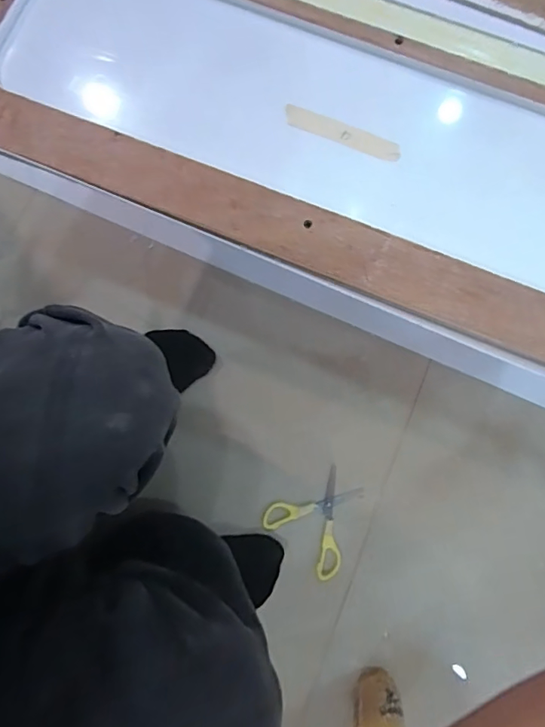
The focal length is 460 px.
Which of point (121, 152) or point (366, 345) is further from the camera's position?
point (366, 345)

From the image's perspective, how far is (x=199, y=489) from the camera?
0.643 metres

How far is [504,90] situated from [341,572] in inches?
22.55

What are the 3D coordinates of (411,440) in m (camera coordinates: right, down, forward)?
(0.191, 0.091, 0.604)

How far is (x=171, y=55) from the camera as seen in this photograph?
1.311 feet

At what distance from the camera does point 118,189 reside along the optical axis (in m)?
0.366

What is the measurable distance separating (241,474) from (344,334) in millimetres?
218

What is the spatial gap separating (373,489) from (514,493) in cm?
18.1

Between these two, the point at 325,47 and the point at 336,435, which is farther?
the point at 336,435

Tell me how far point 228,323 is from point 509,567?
472mm

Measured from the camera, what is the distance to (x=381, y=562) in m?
0.622

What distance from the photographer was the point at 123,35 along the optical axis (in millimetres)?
401

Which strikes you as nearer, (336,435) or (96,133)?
(96,133)

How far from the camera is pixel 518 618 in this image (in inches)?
22.90

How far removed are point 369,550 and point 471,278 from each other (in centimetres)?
42.0

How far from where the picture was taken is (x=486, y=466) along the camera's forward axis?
587mm

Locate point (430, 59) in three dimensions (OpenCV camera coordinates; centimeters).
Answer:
(13.2, -25.5, 32.0)

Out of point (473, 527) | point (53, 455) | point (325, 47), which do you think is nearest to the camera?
point (53, 455)

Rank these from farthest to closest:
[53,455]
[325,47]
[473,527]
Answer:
[473,527] → [325,47] → [53,455]

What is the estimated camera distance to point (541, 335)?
0.307 metres

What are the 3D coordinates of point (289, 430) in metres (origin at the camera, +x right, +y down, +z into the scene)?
(0.036, 0.075, 0.638)

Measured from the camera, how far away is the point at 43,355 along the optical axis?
10.24 inches

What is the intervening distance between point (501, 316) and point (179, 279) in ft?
1.476
